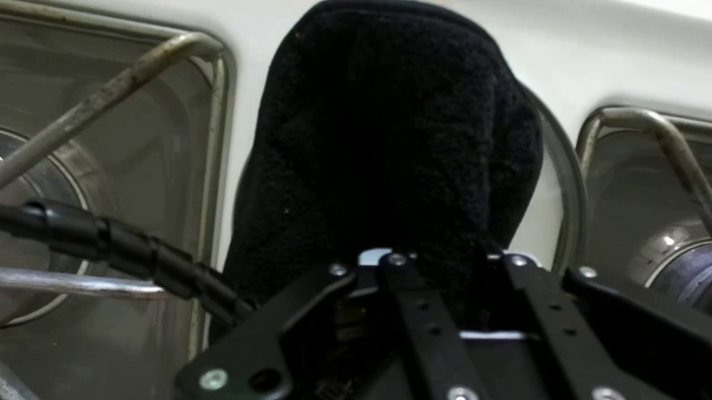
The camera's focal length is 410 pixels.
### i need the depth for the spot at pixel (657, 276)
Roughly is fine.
~23 cm

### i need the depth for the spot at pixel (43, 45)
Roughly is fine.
~18 cm

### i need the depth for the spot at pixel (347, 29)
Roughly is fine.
~14 cm

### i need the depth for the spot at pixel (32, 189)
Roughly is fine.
~18 cm

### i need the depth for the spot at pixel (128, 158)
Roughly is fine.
~20 cm

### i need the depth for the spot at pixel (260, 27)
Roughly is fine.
~18 cm

